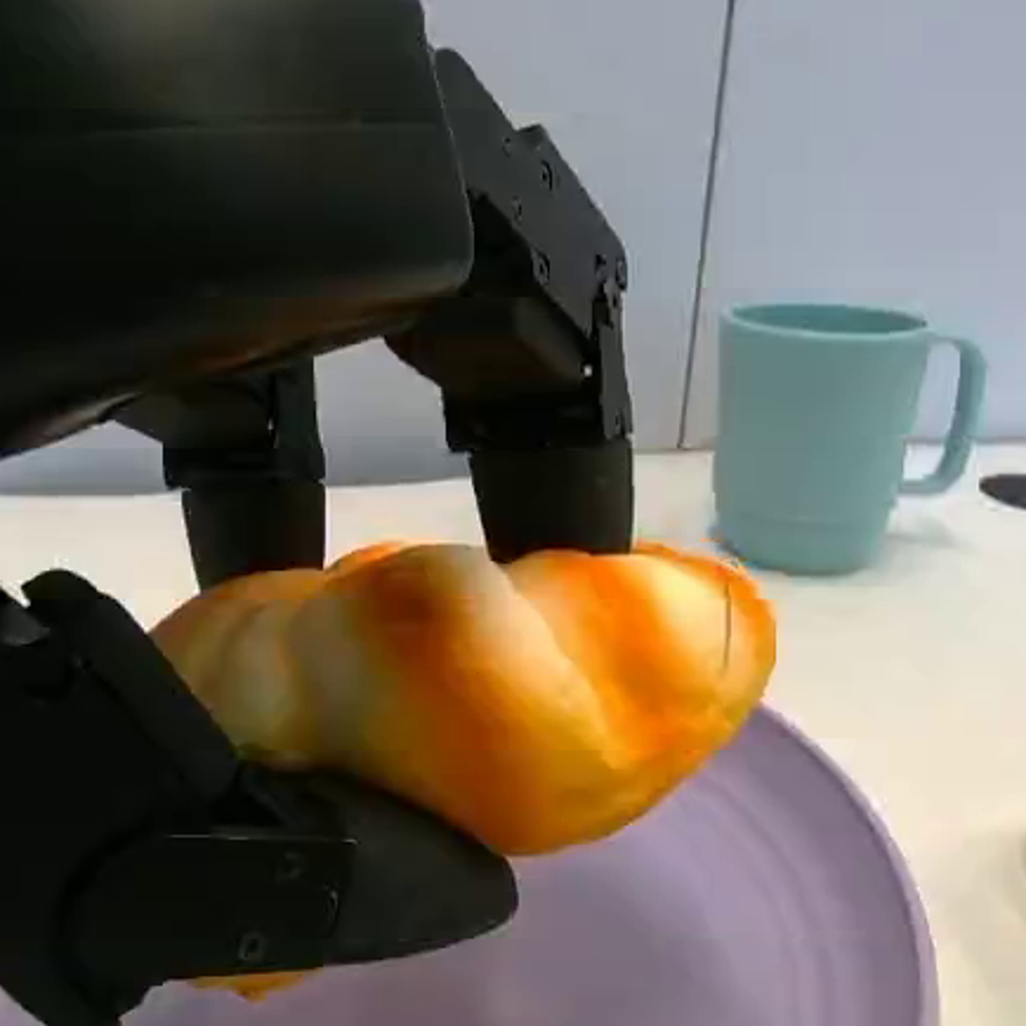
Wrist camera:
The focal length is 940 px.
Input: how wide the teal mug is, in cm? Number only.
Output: 10.0
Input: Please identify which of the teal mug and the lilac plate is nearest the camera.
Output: lilac plate
